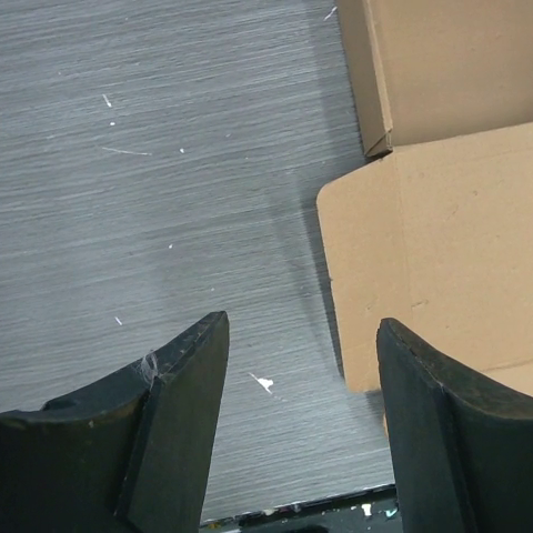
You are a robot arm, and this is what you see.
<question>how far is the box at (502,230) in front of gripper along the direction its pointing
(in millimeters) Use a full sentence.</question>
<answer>Projected onto the approach axis, the distance from the fingertips to the box at (502,230) comes to 128 millimeters.</answer>
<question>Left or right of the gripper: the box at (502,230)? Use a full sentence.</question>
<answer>For alignment with the box at (502,230), the direction of travel is right.</answer>
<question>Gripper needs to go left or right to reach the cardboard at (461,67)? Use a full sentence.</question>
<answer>Compared with the jaws, the cardboard at (461,67) is off to the right.</answer>
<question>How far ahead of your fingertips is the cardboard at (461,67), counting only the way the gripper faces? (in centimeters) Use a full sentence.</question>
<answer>Looking down the gripper's axis, the fingertips are behind the cardboard at (461,67) by 25.2 centimeters.</answer>
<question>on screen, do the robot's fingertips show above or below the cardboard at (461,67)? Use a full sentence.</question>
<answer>The robot's fingertips appear below the cardboard at (461,67) in the photo.</answer>
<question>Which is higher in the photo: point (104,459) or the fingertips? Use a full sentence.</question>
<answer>The fingertips are higher in the photo.</answer>
